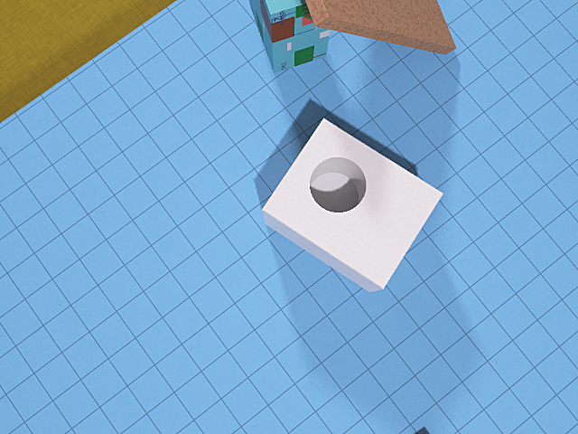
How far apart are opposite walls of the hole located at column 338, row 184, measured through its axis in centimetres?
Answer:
3.1
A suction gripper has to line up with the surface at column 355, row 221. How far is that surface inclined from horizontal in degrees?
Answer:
0
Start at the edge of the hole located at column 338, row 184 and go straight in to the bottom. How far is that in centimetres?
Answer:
3.6
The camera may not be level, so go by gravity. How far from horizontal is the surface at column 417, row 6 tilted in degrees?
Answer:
46
